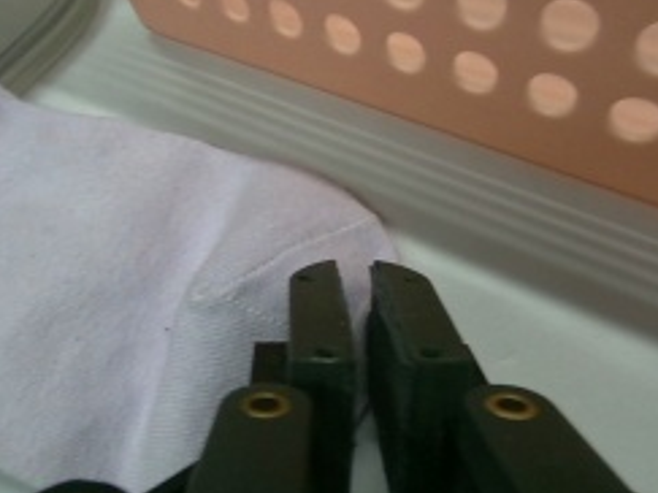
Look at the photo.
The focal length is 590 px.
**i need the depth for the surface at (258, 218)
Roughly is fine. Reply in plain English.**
111 mm.

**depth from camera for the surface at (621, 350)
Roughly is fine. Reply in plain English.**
I'd say 108 mm.

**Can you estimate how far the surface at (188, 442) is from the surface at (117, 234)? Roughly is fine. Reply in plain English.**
46 mm

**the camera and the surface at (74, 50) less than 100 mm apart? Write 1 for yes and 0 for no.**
0

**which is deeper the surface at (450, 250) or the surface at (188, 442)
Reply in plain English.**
I'd go with the surface at (450, 250).

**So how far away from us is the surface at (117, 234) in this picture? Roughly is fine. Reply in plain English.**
Around 114 mm.

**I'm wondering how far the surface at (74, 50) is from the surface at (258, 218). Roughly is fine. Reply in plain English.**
Close to 104 mm.

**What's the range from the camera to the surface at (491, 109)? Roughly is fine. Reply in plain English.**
Looks like 121 mm.

